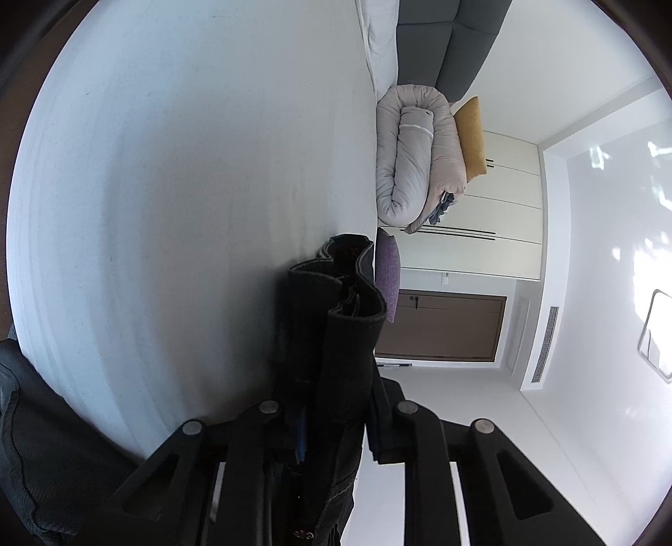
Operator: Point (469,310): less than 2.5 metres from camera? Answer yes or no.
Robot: No.
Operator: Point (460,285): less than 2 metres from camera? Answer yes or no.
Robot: No.
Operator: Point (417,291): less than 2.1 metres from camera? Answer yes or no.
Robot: No.
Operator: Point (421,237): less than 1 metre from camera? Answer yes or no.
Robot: No.
